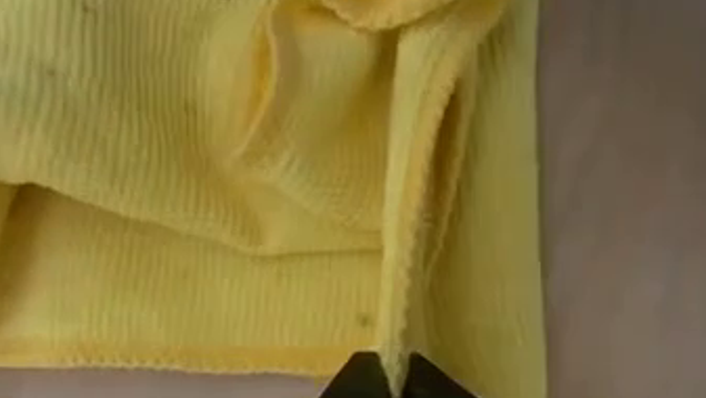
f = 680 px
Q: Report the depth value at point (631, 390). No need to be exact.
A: approximately 12 cm
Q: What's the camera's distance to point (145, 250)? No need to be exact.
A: approximately 15 cm
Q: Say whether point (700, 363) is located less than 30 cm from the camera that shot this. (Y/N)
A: Y
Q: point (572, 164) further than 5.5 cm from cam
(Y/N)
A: Y
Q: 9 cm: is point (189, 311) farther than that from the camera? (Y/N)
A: Y
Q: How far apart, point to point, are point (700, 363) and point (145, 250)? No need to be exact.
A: approximately 11 cm
